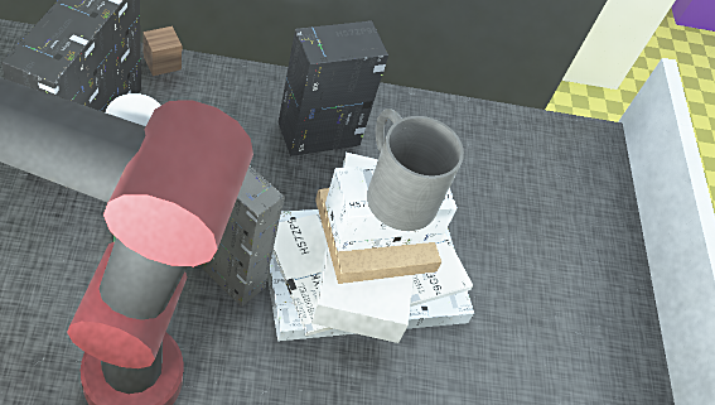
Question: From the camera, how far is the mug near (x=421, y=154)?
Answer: 878 millimeters

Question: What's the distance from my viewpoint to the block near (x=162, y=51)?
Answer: 1119 millimeters

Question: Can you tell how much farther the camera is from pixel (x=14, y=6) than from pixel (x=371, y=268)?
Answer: 606 millimeters

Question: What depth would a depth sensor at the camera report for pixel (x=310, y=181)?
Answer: 1099 millimeters

